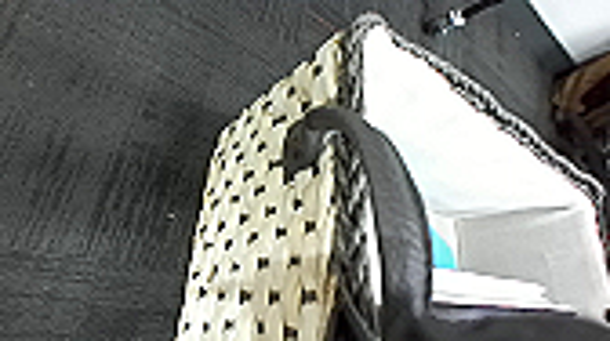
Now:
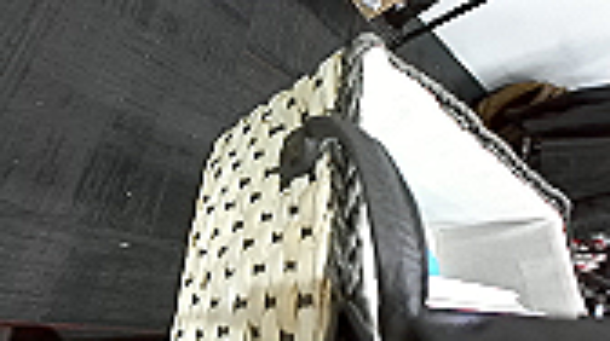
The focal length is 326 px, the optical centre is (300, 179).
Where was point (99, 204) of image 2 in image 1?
[128, 235]
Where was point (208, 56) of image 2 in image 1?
[265, 18]
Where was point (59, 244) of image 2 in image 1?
[72, 303]
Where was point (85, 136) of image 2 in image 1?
[103, 132]
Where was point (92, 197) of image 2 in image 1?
[118, 224]
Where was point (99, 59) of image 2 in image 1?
[120, 19]
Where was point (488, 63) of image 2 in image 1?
[583, 27]
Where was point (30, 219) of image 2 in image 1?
[25, 267]
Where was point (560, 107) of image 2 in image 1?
out of view
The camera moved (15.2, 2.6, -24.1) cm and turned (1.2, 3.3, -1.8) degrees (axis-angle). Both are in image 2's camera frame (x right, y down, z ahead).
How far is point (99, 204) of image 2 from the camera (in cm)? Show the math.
In image 1: (128, 235)
Lens distortion: small
Without the rotation = (128, 235) rotated by (-1.2, -3.3, 1.8) degrees = (101, 238)
Disparity in y = 238 - 204 = 34 px
Pixels from centre = 238 - 179 = 59 px
Depth = (focal length * move down - pixels from centre * move ahead) / disparity = (326 * 2.6 - 59 * (-24.1)) / 34 = (847.6 - (-1421.9)) / 34 = 2269.5 / 34 = 66.8 cm
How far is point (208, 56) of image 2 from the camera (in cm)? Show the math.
In image 1: (265, 18)
Lens distortion: small
Without the rotation = (265, 18) rotated by (-1.2, -3.3, 1.8) degrees = (251, 24)
Disparity in x = 251 - 208 = 43 px
Pixels from centre = 251 - 300 = -49 px
Depth = (focal length * move right - pixels from centre * move ahead) / disparity = (326 * 15.2 - (-49) * (-24.1)) / 43 = (4955.2 - 1180.9) / 43 = 3774.3 / 43 = 87.8 cm
